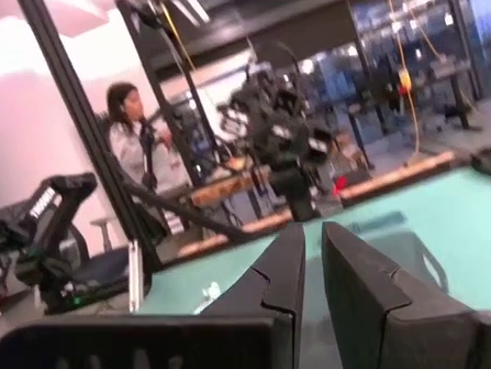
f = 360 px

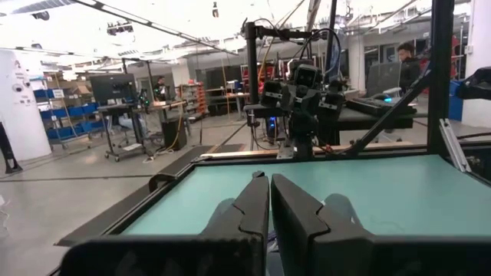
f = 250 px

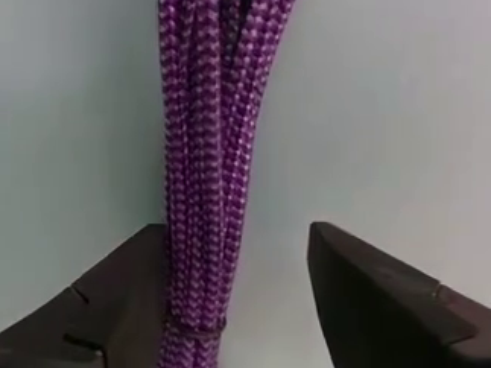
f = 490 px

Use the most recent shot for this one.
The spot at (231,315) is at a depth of 13cm.
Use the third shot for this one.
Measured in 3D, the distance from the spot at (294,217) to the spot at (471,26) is 6cm.
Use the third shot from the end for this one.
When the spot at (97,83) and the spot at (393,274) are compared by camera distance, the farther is the spot at (97,83).
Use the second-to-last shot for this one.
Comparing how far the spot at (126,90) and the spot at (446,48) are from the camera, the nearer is the spot at (446,48).
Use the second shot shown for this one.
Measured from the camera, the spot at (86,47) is 523cm away.
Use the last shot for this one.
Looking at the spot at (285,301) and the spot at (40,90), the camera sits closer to the spot at (40,90).
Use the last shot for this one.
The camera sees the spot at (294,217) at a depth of 13cm.
